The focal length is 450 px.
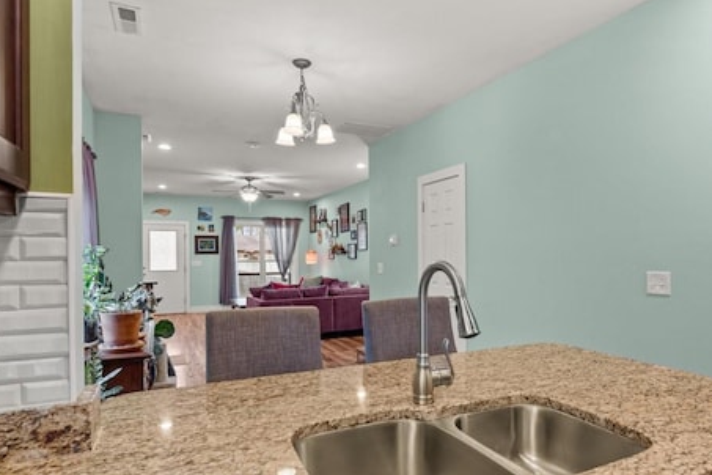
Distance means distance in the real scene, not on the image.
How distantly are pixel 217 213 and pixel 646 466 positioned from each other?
10014 millimetres

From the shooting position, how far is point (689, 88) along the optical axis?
2082mm

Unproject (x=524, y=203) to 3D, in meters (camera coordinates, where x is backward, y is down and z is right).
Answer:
(-3.03, -0.23, 1.16)

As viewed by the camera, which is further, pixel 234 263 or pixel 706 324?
pixel 234 263

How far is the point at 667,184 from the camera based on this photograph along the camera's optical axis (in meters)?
2.16

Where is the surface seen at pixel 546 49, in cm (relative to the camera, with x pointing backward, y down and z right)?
(-284, -119, 121)

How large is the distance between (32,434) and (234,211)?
959cm

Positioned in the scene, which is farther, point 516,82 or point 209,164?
point 209,164

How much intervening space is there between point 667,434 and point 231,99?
12.2 ft

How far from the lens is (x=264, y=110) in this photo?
409cm

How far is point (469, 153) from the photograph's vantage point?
359 cm

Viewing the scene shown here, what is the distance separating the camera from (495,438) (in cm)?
116

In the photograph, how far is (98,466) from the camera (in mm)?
837

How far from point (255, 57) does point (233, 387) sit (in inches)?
92.0

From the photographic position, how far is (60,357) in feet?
3.00

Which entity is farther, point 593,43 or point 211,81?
point 211,81

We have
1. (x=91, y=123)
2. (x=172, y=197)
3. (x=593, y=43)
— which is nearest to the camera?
(x=593, y=43)

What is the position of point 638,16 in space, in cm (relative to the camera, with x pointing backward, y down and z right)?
(-233, -116, 149)

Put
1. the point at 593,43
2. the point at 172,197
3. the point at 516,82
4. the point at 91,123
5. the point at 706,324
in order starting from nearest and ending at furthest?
the point at 706,324
the point at 593,43
the point at 516,82
the point at 91,123
the point at 172,197

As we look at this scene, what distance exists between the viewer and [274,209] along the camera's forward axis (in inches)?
415

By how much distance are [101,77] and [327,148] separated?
104 inches

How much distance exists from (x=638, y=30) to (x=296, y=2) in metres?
1.79

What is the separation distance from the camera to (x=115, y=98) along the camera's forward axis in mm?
3830
